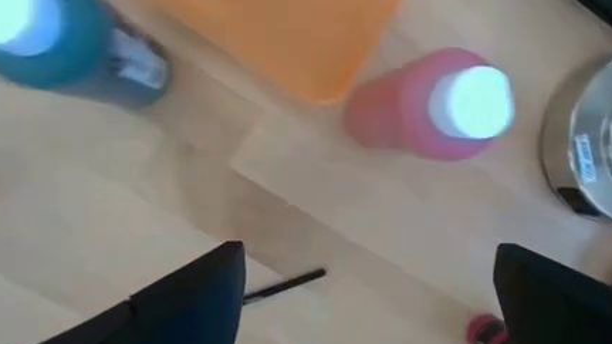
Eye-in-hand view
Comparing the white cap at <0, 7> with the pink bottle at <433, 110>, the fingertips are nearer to the pink bottle.
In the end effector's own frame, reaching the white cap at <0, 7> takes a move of 11.7 cm left, 5.7 cm up and 6.1 cm forward.
